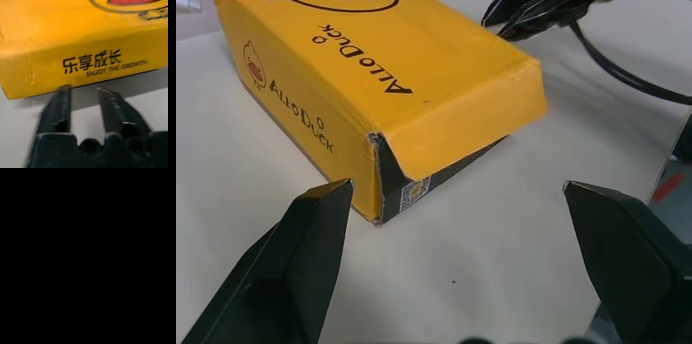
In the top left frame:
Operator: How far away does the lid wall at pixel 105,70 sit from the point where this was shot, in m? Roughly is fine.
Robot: Approx. 0.13 meters
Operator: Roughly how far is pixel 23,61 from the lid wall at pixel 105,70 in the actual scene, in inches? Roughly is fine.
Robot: Approx. 3 inches
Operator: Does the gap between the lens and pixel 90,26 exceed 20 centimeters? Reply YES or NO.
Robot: NO
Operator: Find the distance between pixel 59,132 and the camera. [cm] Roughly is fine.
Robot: Approx. 7 centimeters
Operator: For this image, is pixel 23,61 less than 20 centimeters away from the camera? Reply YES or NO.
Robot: YES
